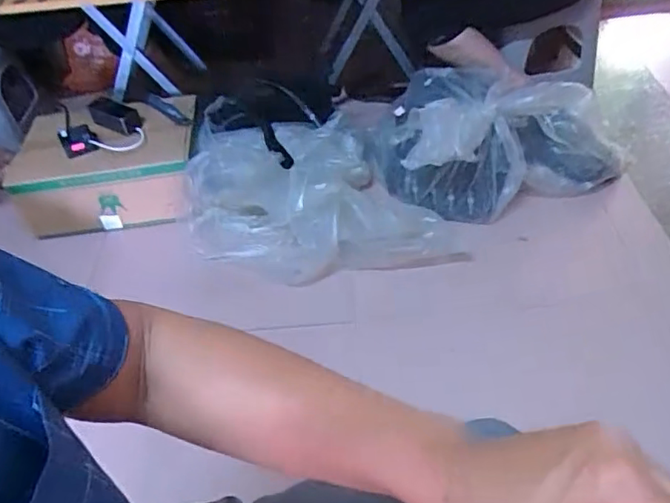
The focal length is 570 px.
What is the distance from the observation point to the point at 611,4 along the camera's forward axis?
1934 mm

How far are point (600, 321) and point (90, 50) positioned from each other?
62.71 inches

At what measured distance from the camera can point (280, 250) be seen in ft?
4.188

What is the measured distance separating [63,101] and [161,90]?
1.380 ft

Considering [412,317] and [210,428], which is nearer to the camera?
[210,428]

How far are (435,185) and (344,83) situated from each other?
0.649 m

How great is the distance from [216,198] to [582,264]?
81.4cm

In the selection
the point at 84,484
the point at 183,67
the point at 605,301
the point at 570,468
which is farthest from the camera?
the point at 183,67

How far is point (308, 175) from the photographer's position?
123.1cm

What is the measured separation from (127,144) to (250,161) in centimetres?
28.6

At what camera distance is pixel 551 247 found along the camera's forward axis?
121.2 cm

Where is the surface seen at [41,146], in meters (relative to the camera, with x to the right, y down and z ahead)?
(-0.685, -0.245, 1.314)

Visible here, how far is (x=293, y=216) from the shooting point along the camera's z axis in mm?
1224

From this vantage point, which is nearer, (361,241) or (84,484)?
(84,484)

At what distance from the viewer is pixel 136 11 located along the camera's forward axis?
1296 mm

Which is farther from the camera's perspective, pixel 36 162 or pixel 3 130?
pixel 3 130

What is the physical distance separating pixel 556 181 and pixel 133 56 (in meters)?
1.078

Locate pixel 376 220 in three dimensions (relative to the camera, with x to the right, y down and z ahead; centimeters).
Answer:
(9.0, -6.7, 122.0)

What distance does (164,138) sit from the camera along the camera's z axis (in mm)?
1353

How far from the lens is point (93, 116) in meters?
1.364

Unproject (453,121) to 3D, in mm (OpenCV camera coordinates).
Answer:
(234, -256, 1127)

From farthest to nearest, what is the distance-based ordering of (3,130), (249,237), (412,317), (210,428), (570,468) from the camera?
(3,130) → (249,237) → (412,317) → (210,428) → (570,468)

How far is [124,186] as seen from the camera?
129.5 centimetres
